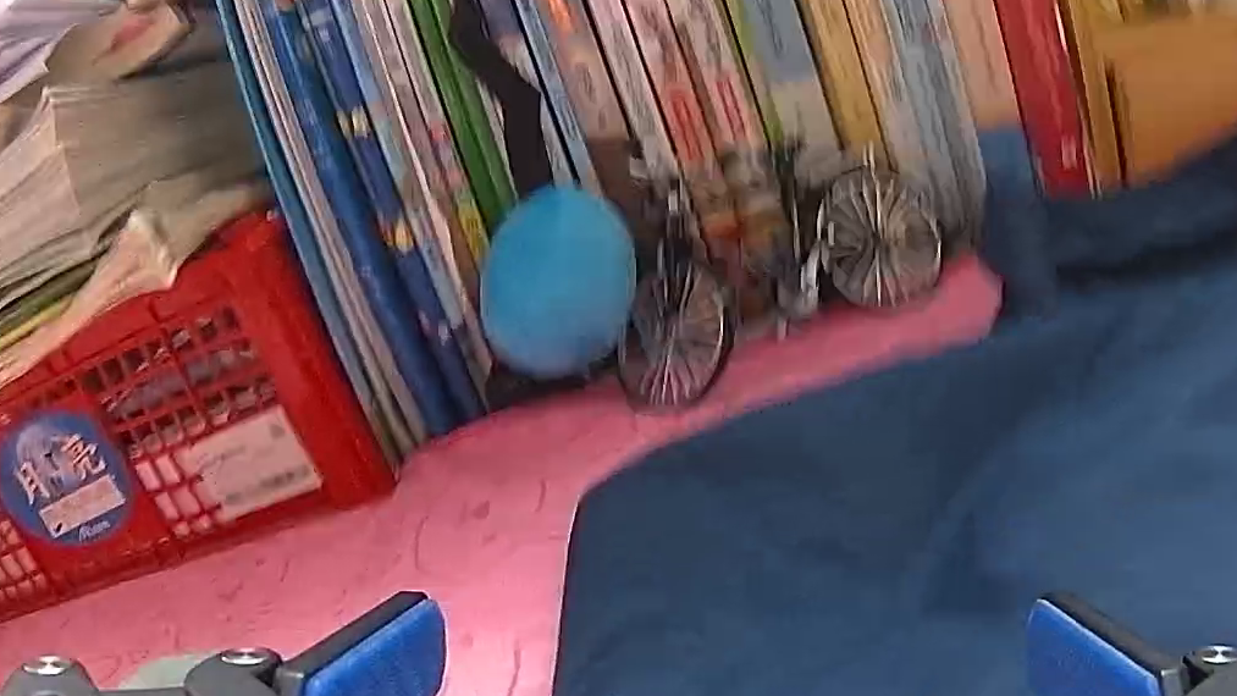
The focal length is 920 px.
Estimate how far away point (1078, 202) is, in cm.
35.0
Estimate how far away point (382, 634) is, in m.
0.12
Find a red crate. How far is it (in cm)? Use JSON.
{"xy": [197, 416], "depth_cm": 36.7}
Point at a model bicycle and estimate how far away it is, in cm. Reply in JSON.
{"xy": [868, 230], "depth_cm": 40.4}
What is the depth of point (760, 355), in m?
0.39
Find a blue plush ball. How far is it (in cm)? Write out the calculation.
Location: (557, 291)
Opposite edges: (535, 377), (581, 191)
Apparent size = sqrt((581 - 535)**2 + (377 - 191)**2) = 192 px
True size ~ 7.7 cm
Distance from the camera = focal length * true size / apparent size = 920 * 7.7 / 192 = 36.9 cm
